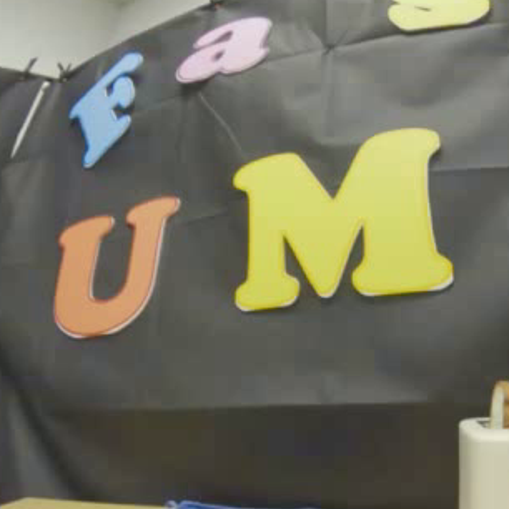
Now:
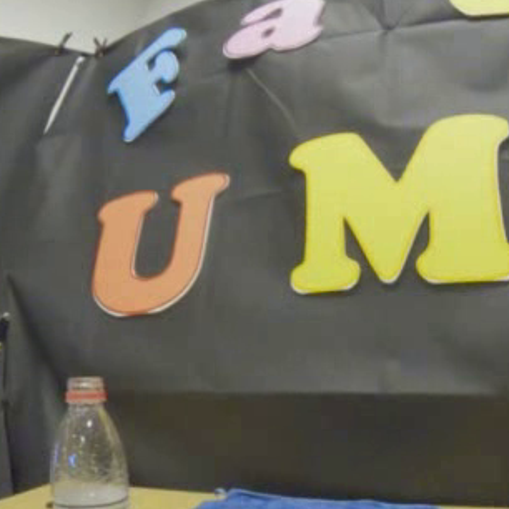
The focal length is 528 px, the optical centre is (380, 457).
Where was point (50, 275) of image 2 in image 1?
[15, 298]
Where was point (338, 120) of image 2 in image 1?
[279, 141]
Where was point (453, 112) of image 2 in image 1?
[386, 127]
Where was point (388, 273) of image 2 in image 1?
[325, 288]
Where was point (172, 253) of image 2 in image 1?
[127, 275]
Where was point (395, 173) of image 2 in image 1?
[331, 190]
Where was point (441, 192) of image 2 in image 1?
[374, 206]
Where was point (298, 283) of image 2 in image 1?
[242, 301]
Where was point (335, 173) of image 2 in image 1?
[275, 193]
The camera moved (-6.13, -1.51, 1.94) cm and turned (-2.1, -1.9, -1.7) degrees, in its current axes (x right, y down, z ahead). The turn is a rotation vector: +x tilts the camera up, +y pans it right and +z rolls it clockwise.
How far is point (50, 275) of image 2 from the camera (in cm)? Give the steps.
Match in image 1: (15, 298)
Lens distortion: too large to triangulate
Estimated depth ≈ 94.2 cm
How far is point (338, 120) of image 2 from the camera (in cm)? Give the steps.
Match in image 1: (279, 141)
Lens distortion: too large to triangulate
Estimated depth ≈ 74.0 cm
